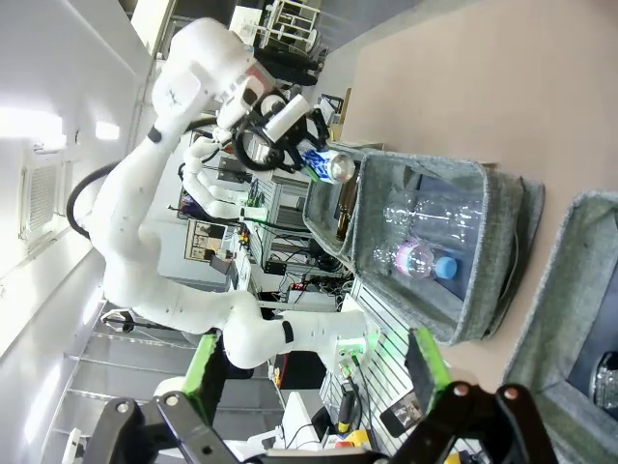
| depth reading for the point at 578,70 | 296 millimeters. |
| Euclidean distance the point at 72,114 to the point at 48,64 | 752 millimeters. |
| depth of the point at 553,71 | 334 millimeters. |
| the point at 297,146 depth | 602 millimeters. |
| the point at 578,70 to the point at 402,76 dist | 443 millimeters. |
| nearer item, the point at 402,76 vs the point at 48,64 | The point at 402,76. |
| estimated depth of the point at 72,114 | 2610 millimeters. |
